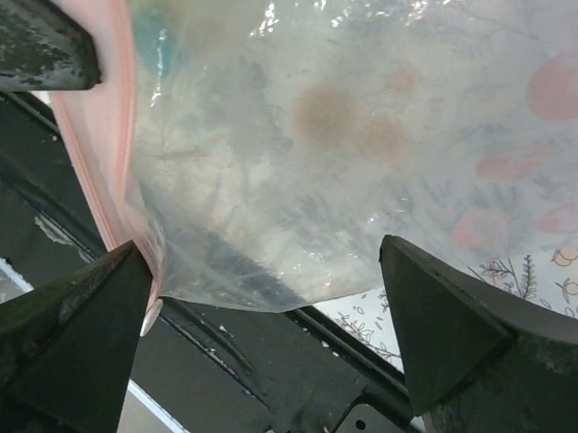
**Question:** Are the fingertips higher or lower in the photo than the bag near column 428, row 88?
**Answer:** Lower.

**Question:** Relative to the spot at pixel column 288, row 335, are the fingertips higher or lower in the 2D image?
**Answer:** Higher.

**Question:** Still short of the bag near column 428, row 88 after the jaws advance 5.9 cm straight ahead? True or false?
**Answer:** true

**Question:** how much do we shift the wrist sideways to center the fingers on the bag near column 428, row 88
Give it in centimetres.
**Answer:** 9.6 cm right.

